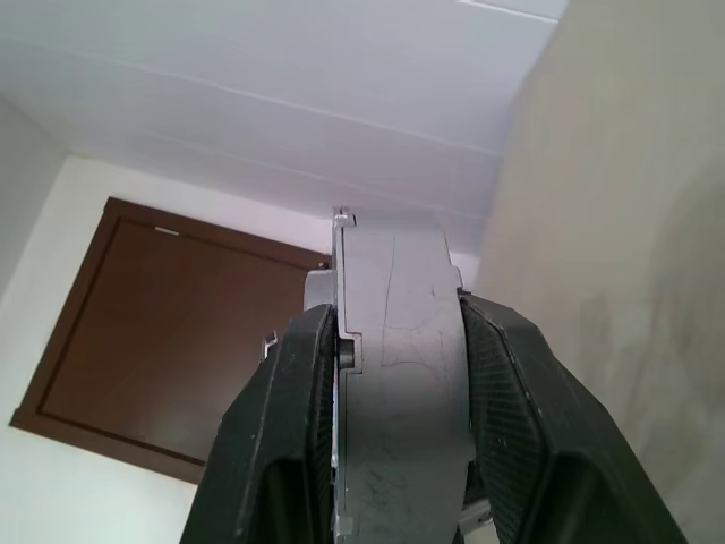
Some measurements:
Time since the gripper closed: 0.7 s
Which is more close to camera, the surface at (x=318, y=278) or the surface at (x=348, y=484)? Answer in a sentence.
Comparing the surface at (x=318, y=278) and the surface at (x=348, y=484), the smaller distance from the camera belongs to the surface at (x=348, y=484).

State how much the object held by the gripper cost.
I can't tell the price of the held object from the photo.

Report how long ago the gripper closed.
0.7 s ago.

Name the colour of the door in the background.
The door is brown.

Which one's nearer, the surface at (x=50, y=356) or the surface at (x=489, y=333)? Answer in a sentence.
Comparing the surface at (x=50, y=356) and the surface at (x=489, y=333), the smaller distance from the camera belongs to the surface at (x=489, y=333).

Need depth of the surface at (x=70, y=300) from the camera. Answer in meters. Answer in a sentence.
The surface at (x=70, y=300) lies at roughly 1.289 m from the camera.

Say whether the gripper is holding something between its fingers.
Yes, there is an object held between the gripper's fingers.

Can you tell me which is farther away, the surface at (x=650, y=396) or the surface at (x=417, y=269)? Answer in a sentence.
In terms of distance to the camera, between the surface at (x=650, y=396) and the surface at (x=417, y=269) the larger belongs to the surface at (x=650, y=396).

